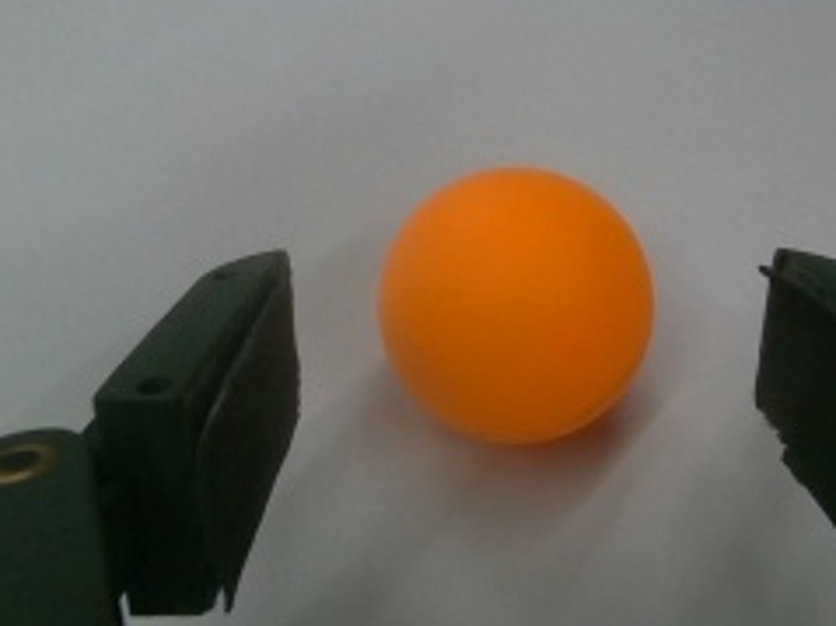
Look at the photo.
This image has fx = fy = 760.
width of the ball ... 0.04 m
